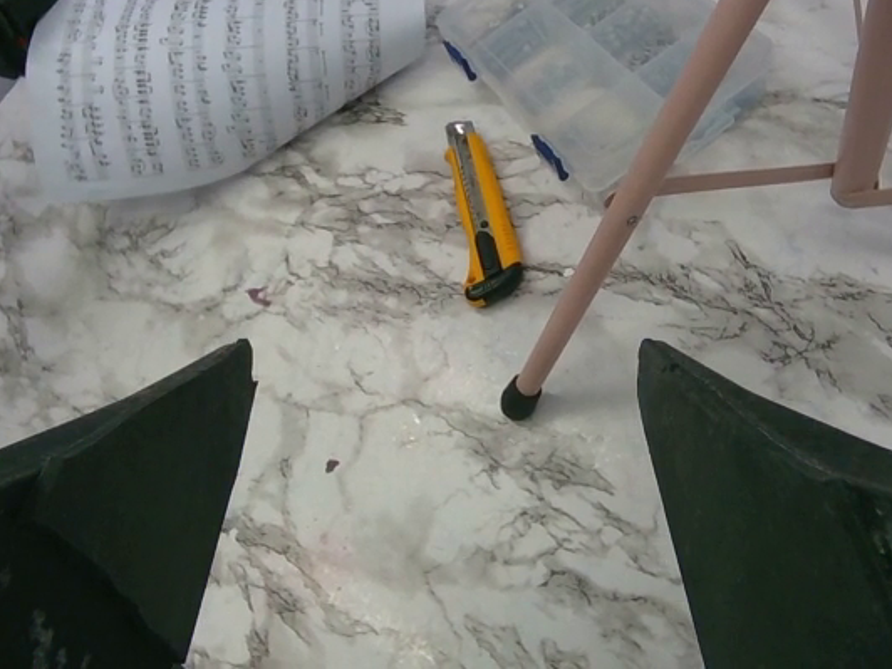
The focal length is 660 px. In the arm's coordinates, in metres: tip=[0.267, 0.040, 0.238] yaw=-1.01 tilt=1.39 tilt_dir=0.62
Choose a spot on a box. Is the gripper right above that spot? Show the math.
Box: at (614, 47)
Going straight down, the gripper lands at: (605, 512)
Offset right in the image: about 0.044 m
Offset up in the image: about 0.270 m
Image right, in the arm's axes = (cos(yaw), sin(yaw)) = (cos(-1.01), sin(-1.01)) = (0.532, -0.847)
Image up, in the arm's axes = (-sin(yaw), cos(yaw)) = (0.847, 0.532)
Move = offset right * image right + offset up * image up = 0.044 * (0.532, -0.847) + 0.270 * (0.847, 0.532) = (0.252, 0.106) m
Goal = tip + move = (0.267, 0.040) + (0.252, 0.106) = (0.519, 0.146) m
Distance to move = sqrt(0.252^2 + 0.106^2) = 0.273 m
Lined up (within 0.02 m)? 0.273 >= 0.02, so no
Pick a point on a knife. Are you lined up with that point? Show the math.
Knife: at (485, 208)
Going straight down, the gripper lands at: (605, 512)
Offset right in the image: about -0.054 m
Offset up in the image: about 0.189 m
Image right, in the arm's axes = (cos(yaw), sin(yaw)) = (cos(-1.01), sin(-1.01)) = (0.532, -0.847)
Image up, in the arm's axes = (-sin(yaw), cos(yaw)) = (0.847, 0.532)
Move = offset right * image right + offset up * image up = -0.054 * (0.532, -0.847) + 0.189 * (0.847, 0.532) = (0.131, 0.146) m
Goal = tip + move = (0.267, 0.040) + (0.131, 0.146) = (0.398, 0.186) m
Distance to move = sqrt(0.131^2 + 0.146^2) = 0.196 m
Lined up (within 0.02 m)? 0.196 >= 0.02, so no
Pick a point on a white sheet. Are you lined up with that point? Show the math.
White sheet: at (220, 57)
Going straight down, the gripper lands at: (605, 512)
Offset right in the image: about -0.232 m
Offset up in the image: about 0.322 m
Image right, in the arm's axes = (cos(yaw), sin(yaw)) = (cos(-1.01), sin(-1.01)) = (0.532, -0.847)
Image up, in the arm's axes = (-sin(yaw), cos(yaw)) = (0.847, 0.532)
Move = offset right * image right + offset up * image up = -0.232 * (0.532, -0.847) + 0.322 * (0.847, 0.532) = (0.149, 0.368) m
Goal = tip + move = (0.267, 0.040) + (0.149, 0.368) = (0.416, 0.408) m
Distance to move = sqrt(0.149^2 + 0.368^2) = 0.397 m
Lined up (within 0.02 m)? 0.397 >= 0.02, so no
